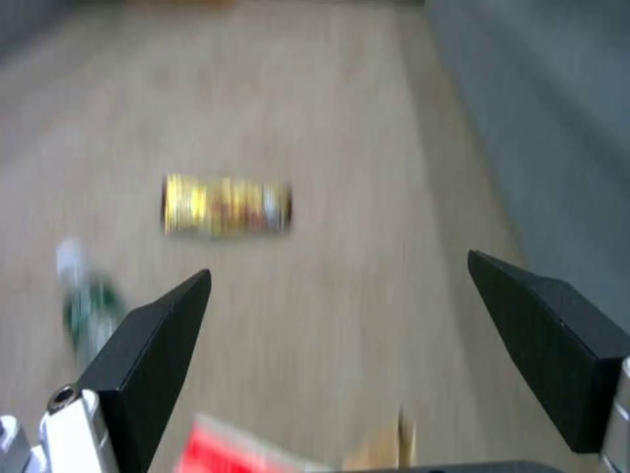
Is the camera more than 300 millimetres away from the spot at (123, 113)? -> yes
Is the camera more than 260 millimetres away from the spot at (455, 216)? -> yes
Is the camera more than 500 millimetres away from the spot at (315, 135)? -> yes
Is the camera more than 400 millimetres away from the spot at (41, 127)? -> yes
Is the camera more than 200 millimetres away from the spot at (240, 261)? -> yes
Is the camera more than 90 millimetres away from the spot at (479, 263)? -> yes
